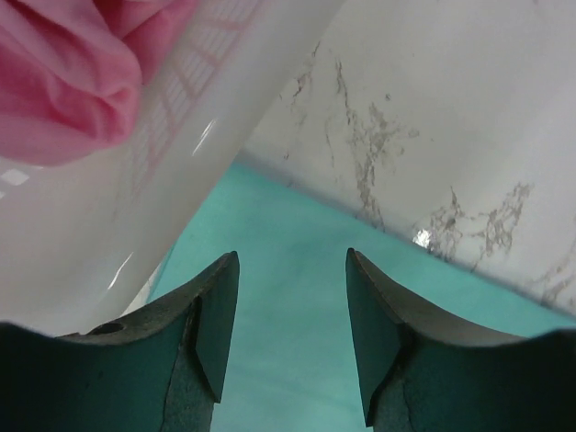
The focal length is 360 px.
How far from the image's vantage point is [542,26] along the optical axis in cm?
18.8

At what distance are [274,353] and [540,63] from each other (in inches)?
9.22

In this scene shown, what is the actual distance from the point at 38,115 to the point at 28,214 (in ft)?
0.221

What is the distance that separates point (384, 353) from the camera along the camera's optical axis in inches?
3.37

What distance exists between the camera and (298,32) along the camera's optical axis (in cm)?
17.3

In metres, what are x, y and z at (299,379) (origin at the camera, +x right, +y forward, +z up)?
(0.008, 0.249, -0.113)

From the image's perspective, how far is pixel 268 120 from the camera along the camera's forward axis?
0.186 meters

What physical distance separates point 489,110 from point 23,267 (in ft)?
0.881

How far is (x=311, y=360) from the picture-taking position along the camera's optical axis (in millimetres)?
245

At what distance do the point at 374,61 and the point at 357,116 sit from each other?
28mm

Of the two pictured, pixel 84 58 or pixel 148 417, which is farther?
pixel 84 58

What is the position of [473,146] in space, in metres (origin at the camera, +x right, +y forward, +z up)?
(0.108, 0.206, 0.040)

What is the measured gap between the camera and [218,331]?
110mm

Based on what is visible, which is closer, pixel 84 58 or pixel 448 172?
pixel 84 58

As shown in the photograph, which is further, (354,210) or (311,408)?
(311,408)

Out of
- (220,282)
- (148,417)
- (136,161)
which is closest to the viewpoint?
(148,417)

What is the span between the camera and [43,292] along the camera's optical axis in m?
0.195

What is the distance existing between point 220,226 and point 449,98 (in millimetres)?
145

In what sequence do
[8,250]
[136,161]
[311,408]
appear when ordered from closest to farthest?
[136,161], [8,250], [311,408]

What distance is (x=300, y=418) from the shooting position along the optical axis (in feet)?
0.860

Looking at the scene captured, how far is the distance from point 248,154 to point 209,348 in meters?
0.114

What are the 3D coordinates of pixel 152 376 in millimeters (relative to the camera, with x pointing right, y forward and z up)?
(-23, 61, -27)

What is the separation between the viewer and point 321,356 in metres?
0.244
